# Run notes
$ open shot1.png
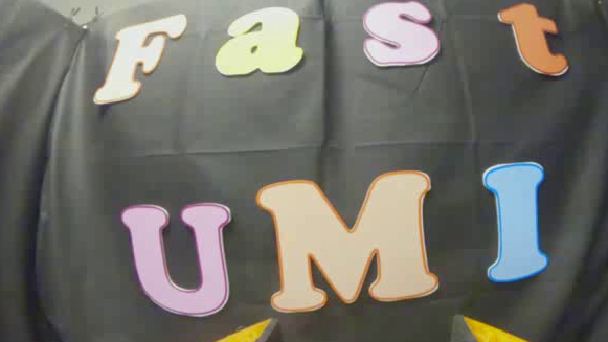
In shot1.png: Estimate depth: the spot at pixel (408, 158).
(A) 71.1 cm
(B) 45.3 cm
(A) 71.1 cm
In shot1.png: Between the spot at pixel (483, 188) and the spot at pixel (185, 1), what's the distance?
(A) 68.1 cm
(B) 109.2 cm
(B) 109.2 cm
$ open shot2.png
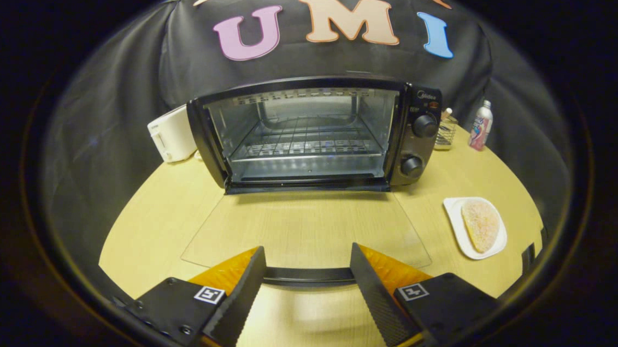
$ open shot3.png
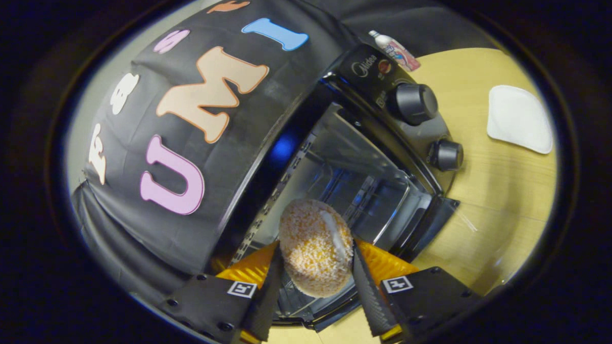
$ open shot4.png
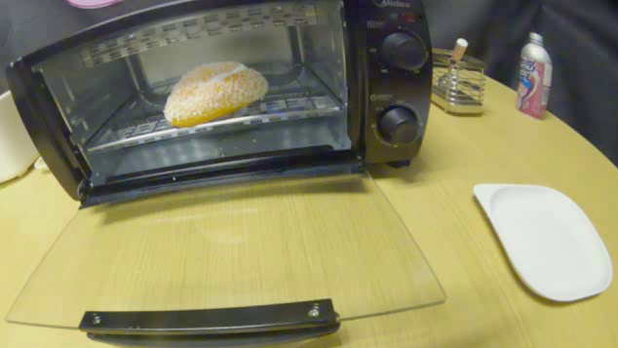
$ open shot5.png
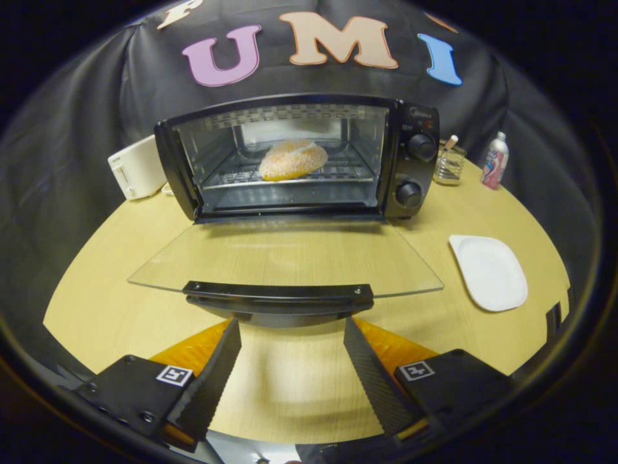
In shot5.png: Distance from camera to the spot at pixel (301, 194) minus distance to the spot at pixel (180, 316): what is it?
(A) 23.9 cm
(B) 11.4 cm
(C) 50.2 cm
(B) 11.4 cm
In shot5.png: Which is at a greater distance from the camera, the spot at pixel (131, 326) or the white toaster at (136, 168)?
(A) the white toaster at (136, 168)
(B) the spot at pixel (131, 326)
(A) the white toaster at (136, 168)
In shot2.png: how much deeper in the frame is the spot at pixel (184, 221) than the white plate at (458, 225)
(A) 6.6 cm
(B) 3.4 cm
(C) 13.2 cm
(A) 6.6 cm
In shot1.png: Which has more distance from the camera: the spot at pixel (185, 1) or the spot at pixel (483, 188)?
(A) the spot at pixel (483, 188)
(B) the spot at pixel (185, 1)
(B) the spot at pixel (185, 1)
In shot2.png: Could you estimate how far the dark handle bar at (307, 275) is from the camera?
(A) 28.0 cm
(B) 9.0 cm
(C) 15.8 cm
(C) 15.8 cm
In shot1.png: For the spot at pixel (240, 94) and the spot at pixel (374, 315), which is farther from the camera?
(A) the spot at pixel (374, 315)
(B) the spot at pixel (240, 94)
(B) the spot at pixel (240, 94)
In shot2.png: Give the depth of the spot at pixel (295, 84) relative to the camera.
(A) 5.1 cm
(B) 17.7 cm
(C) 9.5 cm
(B) 17.7 cm
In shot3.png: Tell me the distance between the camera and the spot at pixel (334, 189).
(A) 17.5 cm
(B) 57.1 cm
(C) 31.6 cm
(C) 31.6 cm
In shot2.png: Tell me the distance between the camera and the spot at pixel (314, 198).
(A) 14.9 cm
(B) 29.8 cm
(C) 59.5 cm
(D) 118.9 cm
(B) 29.8 cm
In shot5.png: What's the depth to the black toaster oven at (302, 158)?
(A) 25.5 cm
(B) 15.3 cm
(A) 25.5 cm
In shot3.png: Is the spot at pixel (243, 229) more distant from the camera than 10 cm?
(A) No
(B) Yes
(A) No
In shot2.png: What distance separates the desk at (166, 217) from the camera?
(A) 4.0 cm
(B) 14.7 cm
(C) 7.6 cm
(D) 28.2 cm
(D) 28.2 cm
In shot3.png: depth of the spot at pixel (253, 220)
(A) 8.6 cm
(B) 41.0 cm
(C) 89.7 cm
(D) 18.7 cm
(A) 8.6 cm
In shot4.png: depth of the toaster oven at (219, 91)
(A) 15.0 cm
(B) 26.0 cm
(B) 26.0 cm
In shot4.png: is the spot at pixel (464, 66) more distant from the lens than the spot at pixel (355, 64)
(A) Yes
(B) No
(A) Yes
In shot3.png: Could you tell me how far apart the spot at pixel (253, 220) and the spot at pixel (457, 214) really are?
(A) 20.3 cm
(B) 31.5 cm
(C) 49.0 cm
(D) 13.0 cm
(A) 20.3 cm
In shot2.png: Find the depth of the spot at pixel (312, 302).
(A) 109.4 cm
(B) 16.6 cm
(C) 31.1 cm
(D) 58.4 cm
(B) 16.6 cm
